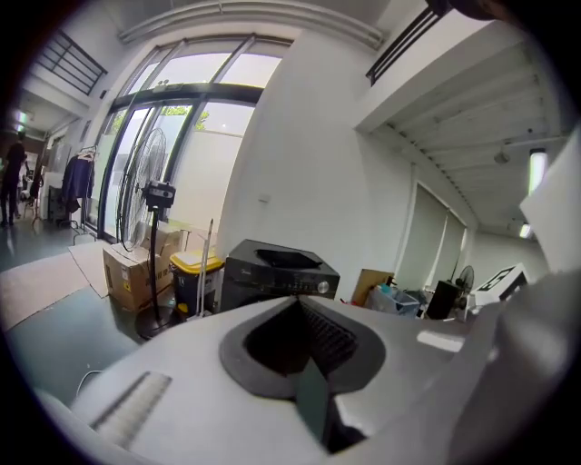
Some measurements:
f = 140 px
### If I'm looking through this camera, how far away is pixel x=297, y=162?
about 1.27m

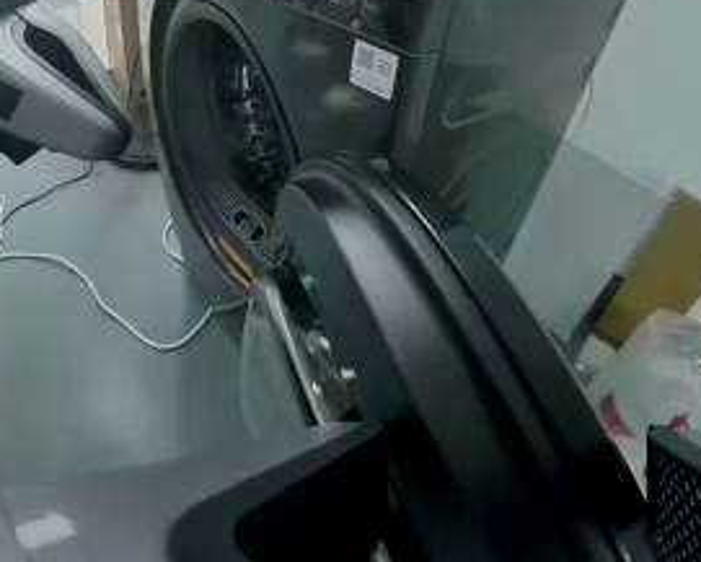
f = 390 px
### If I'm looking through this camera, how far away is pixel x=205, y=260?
about 0.79m

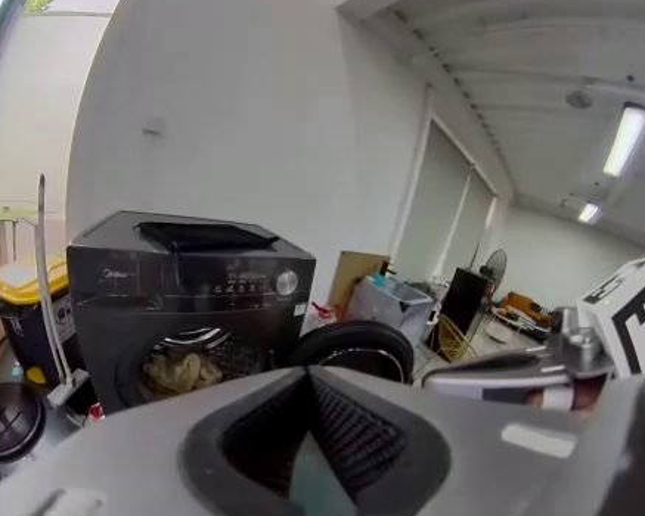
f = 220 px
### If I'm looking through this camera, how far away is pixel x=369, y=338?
about 0.63m

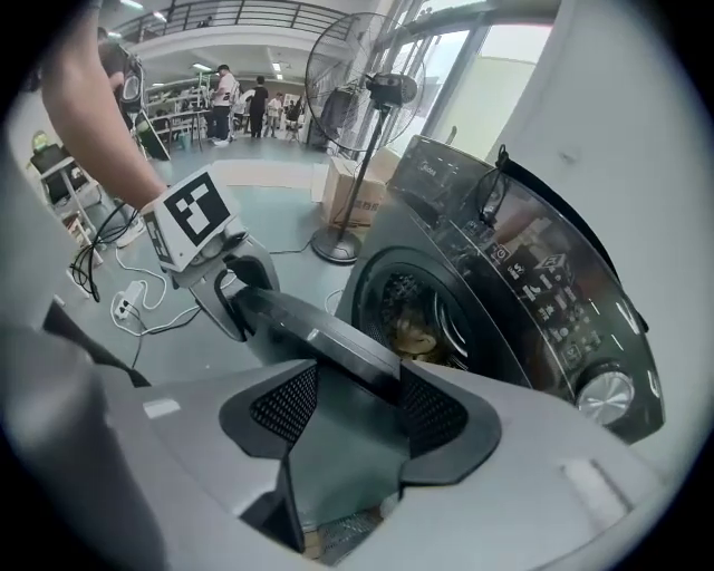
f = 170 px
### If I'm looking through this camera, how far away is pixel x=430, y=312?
about 0.66m

